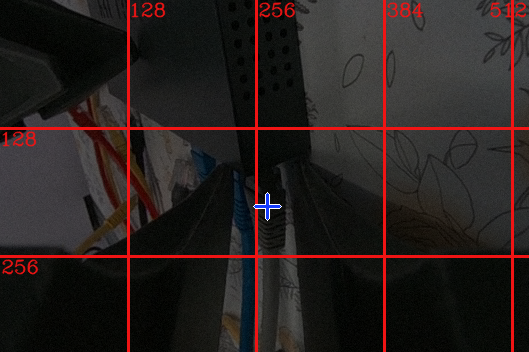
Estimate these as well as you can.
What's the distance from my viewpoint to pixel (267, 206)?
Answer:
5.8 inches.
